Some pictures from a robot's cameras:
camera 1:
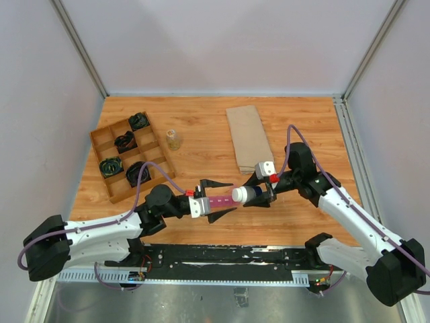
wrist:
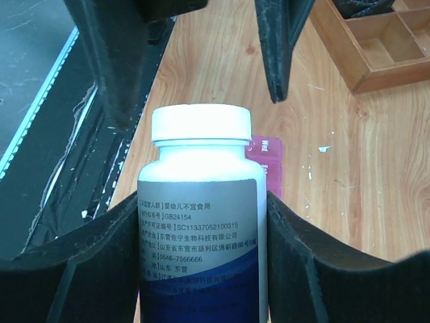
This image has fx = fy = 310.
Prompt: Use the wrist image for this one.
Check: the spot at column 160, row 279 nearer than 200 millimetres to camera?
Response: yes

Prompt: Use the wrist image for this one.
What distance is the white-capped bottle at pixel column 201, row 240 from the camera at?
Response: 100 millimetres

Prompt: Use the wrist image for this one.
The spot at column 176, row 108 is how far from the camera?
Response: 106 millimetres

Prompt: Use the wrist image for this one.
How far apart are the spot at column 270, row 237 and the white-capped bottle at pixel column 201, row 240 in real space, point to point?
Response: 28 millimetres

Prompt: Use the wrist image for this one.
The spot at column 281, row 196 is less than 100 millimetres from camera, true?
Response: no

